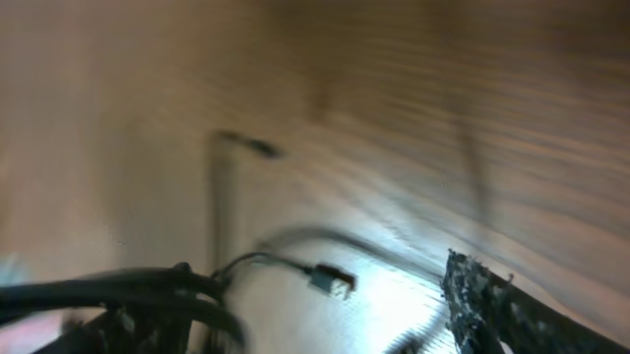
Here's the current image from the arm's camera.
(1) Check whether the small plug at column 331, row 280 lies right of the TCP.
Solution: yes
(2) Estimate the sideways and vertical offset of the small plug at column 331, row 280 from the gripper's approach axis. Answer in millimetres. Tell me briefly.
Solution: You'd move 14 millimetres right and 107 millimetres down.
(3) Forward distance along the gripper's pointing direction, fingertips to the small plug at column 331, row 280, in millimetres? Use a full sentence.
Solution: The fingertips would draw level with the small plug at column 331, row 280 after a forward move of 120 millimetres.
